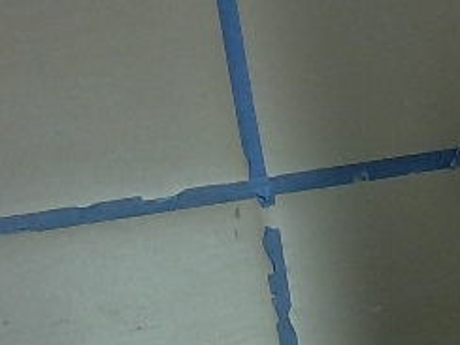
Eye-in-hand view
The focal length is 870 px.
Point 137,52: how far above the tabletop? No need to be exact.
0 inches
